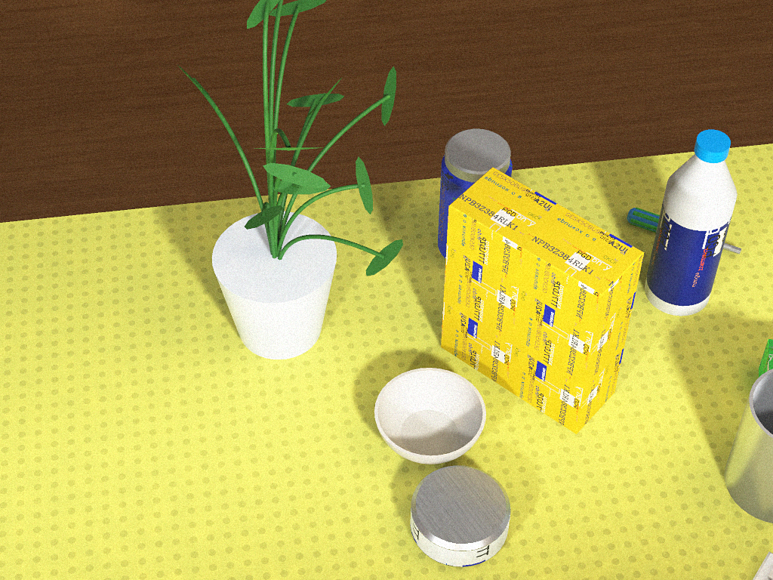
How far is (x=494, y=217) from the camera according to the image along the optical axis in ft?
3.961

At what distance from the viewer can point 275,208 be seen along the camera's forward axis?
1.173 m

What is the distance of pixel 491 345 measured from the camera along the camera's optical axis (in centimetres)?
130.3

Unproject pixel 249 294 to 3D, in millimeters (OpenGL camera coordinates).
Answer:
(-123, -4, -1271)

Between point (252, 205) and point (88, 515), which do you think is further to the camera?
point (252, 205)

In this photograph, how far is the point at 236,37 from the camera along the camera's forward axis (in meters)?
3.002

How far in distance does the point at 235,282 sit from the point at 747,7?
2107mm

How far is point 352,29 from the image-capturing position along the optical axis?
118.93 inches

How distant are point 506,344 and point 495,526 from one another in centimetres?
17.6

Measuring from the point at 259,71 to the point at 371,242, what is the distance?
155.0cm

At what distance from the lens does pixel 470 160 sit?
52.67 inches

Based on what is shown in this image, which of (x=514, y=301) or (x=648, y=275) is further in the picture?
(x=648, y=275)

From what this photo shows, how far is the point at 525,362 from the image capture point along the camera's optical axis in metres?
1.282

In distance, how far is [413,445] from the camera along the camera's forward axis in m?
1.285

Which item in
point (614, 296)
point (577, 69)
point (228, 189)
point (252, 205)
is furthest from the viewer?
point (577, 69)

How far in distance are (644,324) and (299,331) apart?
0.339 m

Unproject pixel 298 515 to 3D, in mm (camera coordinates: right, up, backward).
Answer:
(-77, -197, -1241)
